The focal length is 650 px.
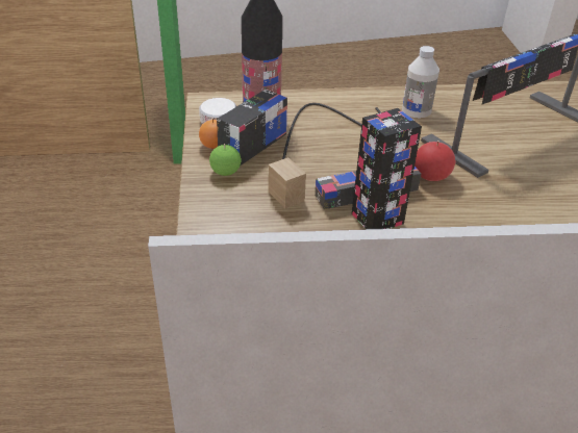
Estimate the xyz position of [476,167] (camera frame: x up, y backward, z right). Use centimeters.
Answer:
(9.9, -133.8, 37.4)

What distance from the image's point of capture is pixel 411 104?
149.0 cm

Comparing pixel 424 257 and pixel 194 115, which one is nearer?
pixel 424 257

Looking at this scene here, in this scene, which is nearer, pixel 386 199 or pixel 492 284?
pixel 492 284

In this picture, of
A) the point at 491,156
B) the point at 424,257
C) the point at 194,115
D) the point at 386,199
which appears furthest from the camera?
the point at 194,115

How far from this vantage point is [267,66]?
1.384m

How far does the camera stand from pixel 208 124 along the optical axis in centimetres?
135.8

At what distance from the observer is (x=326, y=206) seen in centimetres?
123.4

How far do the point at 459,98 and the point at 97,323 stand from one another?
53.72 inches

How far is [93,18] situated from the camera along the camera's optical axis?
2.538 m

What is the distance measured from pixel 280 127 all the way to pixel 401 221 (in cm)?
36.2

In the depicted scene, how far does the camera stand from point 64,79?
2.694 m

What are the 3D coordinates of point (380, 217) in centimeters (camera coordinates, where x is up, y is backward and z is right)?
(-0.1, -116.7, 16.1)

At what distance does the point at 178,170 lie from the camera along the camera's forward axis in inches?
112.57

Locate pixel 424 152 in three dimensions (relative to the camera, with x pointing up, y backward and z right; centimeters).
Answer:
(12.4, -128.0, 26.0)

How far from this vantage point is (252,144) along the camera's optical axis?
134.5cm

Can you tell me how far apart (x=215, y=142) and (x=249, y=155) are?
78mm

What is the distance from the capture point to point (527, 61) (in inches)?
52.43

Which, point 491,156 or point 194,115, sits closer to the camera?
point 491,156

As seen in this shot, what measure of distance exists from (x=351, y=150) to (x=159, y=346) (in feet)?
3.469

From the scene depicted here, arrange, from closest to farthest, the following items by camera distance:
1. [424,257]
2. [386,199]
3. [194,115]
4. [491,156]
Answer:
[424,257] → [386,199] → [491,156] → [194,115]

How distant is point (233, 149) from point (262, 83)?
7.89 inches

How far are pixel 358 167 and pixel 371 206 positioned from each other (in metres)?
0.073
